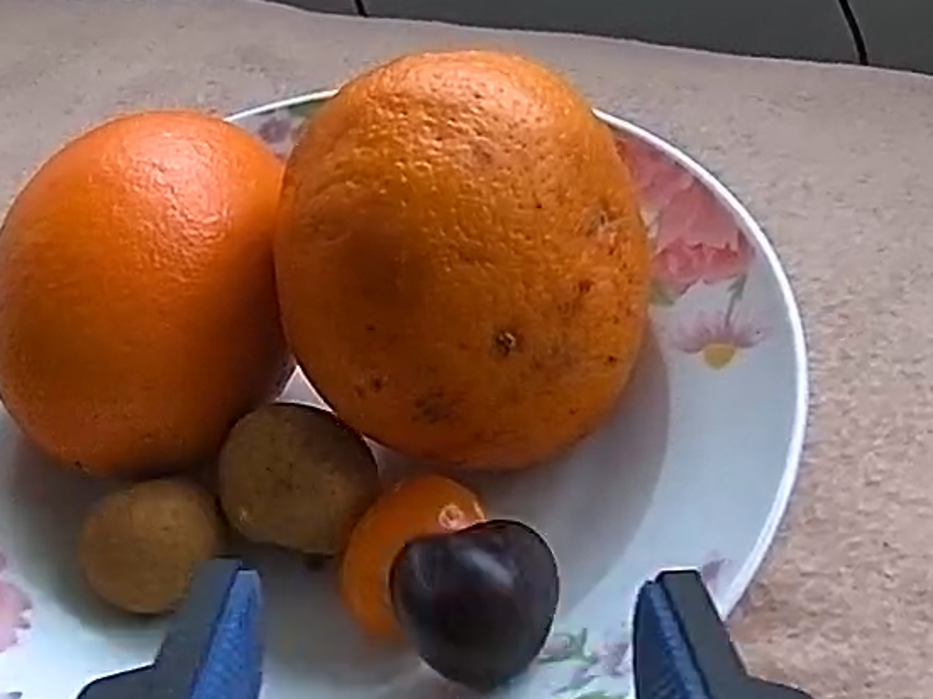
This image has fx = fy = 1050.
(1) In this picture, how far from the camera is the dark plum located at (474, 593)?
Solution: roughly 6 in
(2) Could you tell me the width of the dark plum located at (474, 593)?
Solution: roughly 1 in
